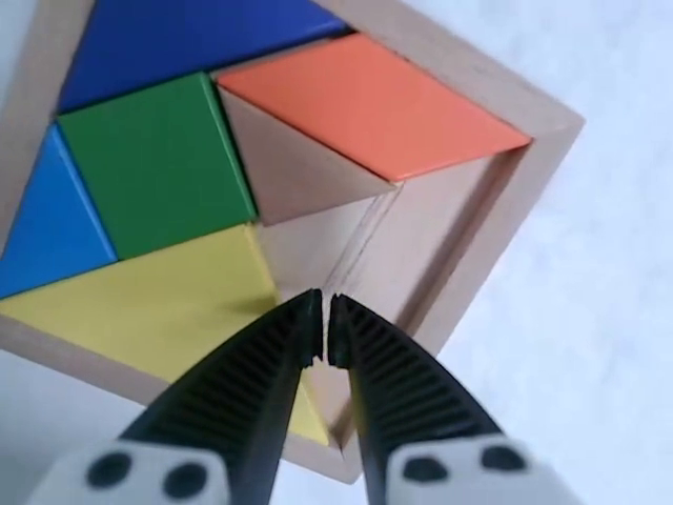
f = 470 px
How wide must the gripper open to fit around the green square? Answer in a sentence.
Edge to edge, the green square spans 3.6cm.
Say the depth of the brown triangle located at (298,178). Answer in a sentence.
The estimated depth of the brown triangle located at (298,178) from the camera is 11.8cm.
what depth is the yellow triangle located at (155,310) at
Answer in a sentence.
The yellow triangle located at (155,310) is at a depth of 12.6cm.
